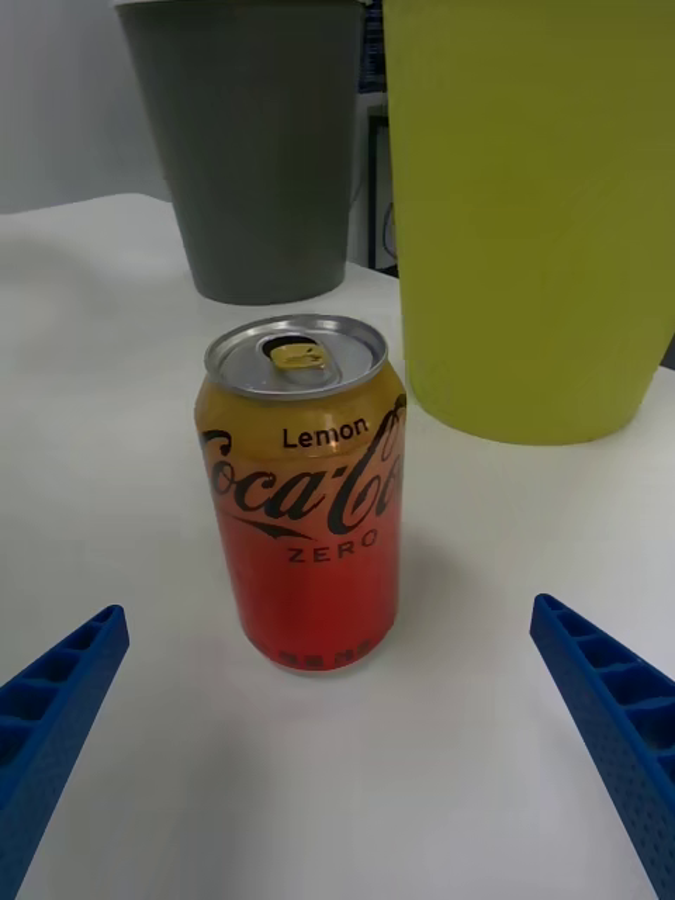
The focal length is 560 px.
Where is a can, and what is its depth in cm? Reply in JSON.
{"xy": [301, 492], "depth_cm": 16.0}
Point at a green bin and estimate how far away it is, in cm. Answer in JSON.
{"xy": [535, 211], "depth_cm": 25.2}
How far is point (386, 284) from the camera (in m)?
0.571
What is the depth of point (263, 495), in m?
0.162
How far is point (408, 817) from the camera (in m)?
0.175
